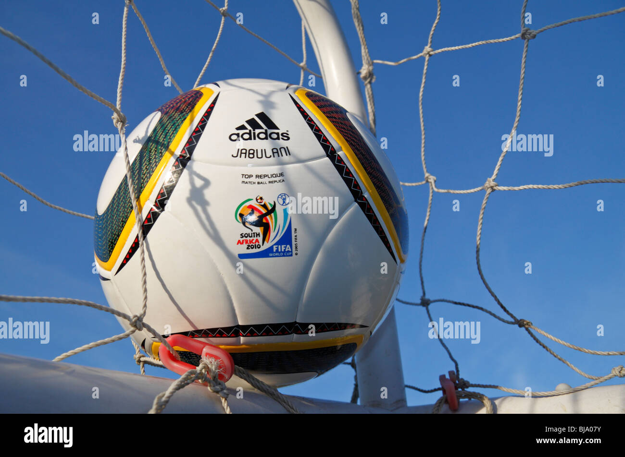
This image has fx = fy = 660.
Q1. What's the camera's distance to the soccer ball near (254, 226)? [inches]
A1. 17.5

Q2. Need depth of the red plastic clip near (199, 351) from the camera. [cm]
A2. 45.4

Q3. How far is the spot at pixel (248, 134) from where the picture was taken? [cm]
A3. 46.6

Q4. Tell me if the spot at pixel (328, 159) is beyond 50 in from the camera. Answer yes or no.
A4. no

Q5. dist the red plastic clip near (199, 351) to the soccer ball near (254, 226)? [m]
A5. 0.094

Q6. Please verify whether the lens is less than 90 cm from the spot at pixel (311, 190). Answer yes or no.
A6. yes

